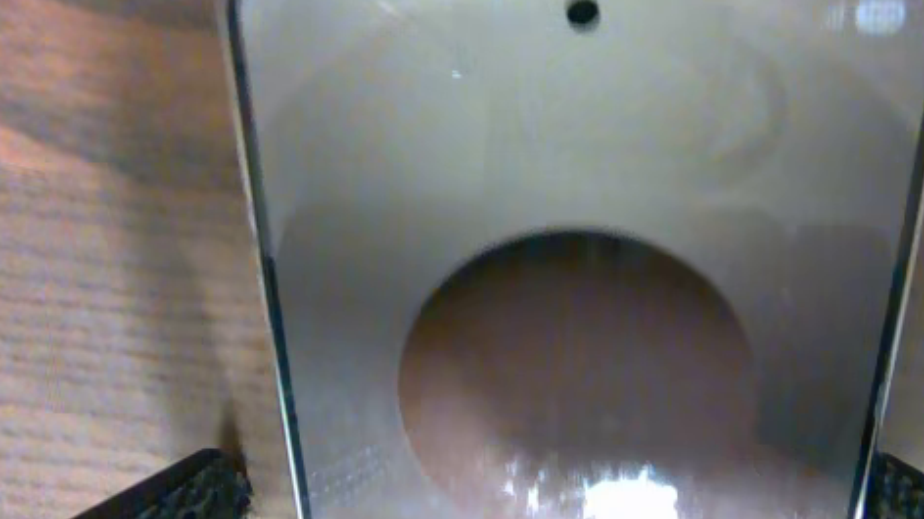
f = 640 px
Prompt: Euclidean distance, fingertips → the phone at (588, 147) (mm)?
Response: 52 mm

